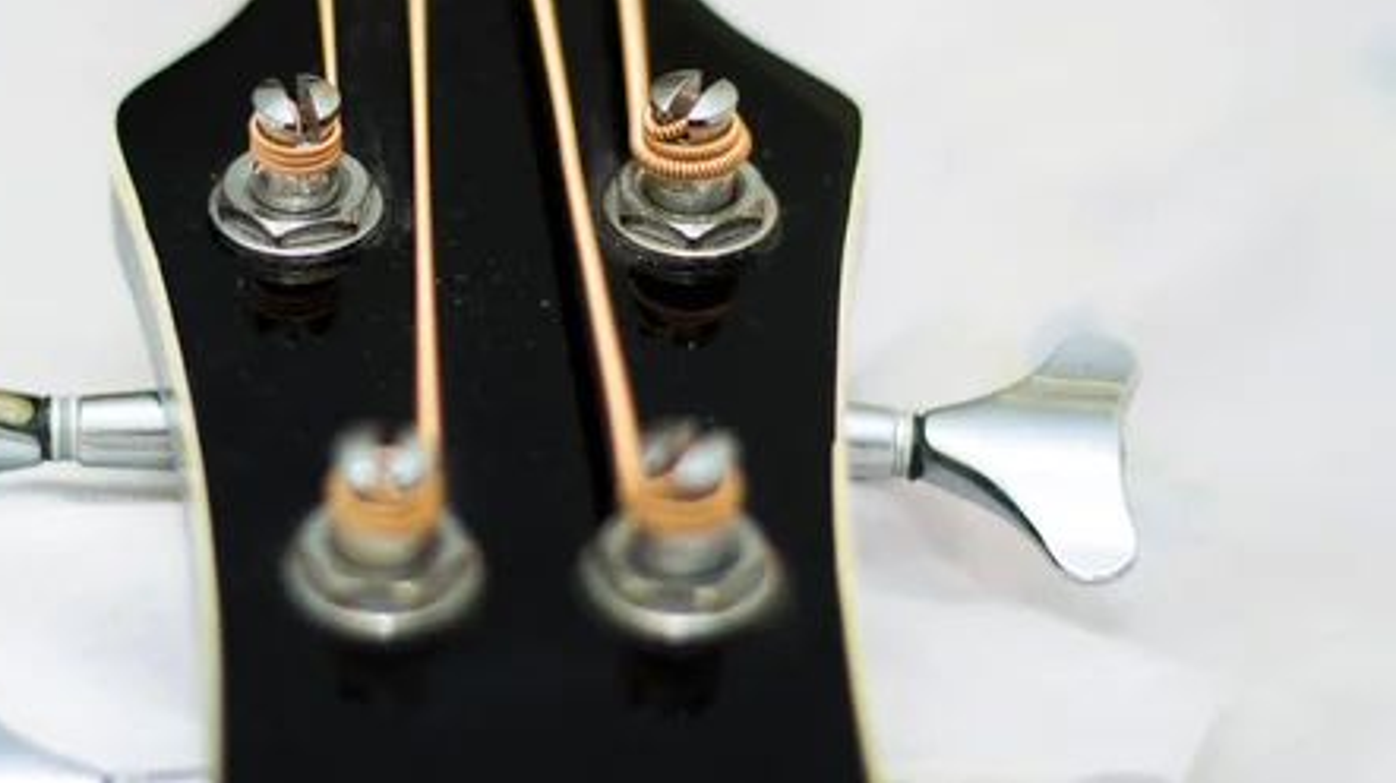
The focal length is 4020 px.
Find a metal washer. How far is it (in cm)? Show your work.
Location: (680, 591)
Edge pixels: (582, 582), (781, 591)
Apparent size = sqrt((781 - 582)^2 + (591 - 582)^2) = 199 px
True size: about 1.8 cm
Depth = focal length * true size / apparent size = 4020 * 1.8 / 199 = 36.4 cm
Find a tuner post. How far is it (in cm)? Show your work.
Location: (383, 544)
Edge pixels: (374, 427), (390, 642)
Apparent size = sqrt((390 - 374)^2 + (642 - 427)^2) = 216 px
True size: about 1.9 cm
Depth = focal length * true size / apparent size = 4020 * 1.9 / 216 = 35.4 cm
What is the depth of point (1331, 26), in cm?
53.8
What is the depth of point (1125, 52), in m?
0.535
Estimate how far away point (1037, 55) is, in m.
0.534
